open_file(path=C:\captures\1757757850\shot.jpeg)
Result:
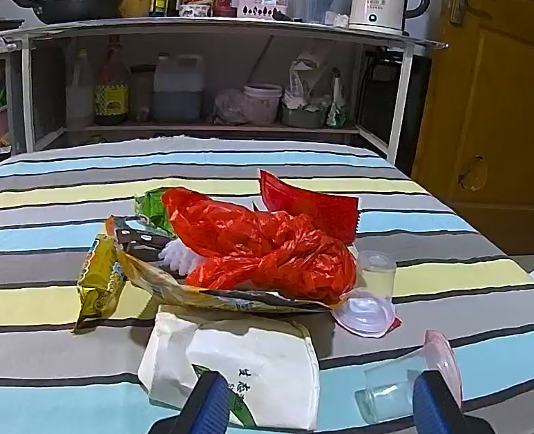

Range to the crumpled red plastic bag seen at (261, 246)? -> 0.245 m
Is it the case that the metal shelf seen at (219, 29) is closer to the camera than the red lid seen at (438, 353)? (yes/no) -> no
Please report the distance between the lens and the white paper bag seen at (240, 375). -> 0.190 m
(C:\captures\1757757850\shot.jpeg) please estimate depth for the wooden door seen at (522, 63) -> 1.147 m
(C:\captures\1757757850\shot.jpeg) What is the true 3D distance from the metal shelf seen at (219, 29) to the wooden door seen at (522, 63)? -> 0.956 m
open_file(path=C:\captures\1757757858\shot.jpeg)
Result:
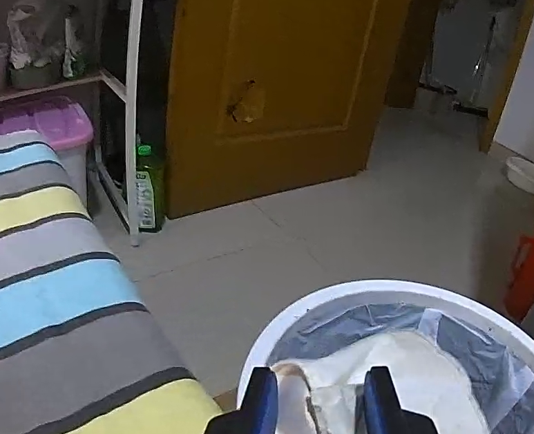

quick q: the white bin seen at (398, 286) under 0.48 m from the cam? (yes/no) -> yes
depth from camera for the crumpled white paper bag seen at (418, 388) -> 0.122 m
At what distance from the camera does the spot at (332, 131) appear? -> 1.424 m
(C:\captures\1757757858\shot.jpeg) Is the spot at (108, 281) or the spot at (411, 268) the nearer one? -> the spot at (108, 281)
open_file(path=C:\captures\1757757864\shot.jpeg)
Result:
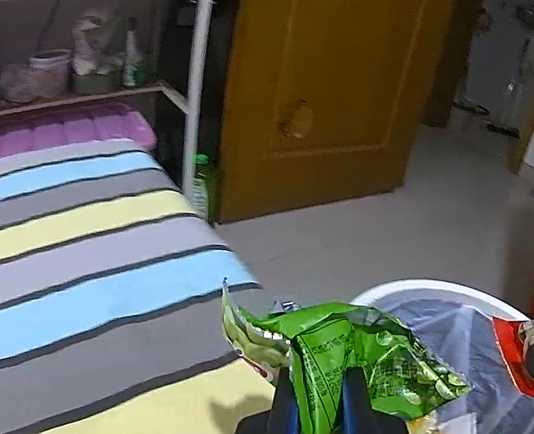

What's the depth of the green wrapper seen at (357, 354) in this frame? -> 0.115 m
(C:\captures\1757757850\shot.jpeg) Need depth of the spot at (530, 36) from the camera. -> 1.109 m
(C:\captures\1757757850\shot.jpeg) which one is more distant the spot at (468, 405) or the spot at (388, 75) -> the spot at (388, 75)
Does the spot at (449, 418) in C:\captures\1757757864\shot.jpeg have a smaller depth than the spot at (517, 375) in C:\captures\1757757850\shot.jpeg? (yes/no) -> no
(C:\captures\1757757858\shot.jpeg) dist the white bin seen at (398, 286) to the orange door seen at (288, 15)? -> 0.976 m
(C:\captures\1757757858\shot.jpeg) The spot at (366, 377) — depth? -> 0.110 m
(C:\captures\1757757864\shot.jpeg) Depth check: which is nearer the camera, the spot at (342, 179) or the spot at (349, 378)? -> the spot at (349, 378)
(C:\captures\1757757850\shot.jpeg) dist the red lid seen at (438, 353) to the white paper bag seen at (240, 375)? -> 0.097 m
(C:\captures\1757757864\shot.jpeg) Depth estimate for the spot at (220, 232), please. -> 1.285 m
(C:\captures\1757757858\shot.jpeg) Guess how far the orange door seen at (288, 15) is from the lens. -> 1.077 m
